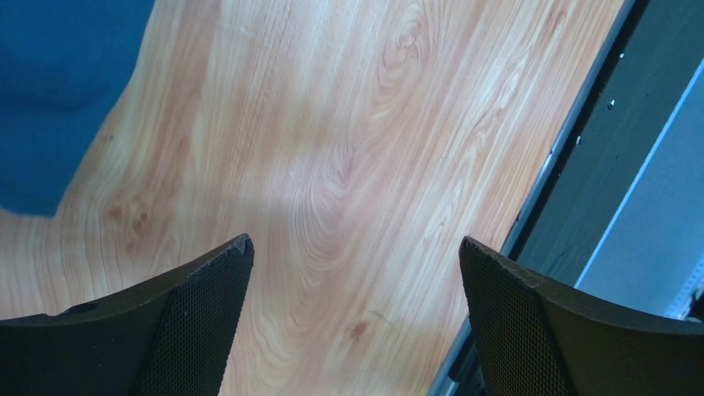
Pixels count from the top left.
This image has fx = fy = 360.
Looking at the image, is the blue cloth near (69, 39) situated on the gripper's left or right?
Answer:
left
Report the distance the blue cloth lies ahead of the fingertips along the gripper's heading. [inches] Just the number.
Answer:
1.8
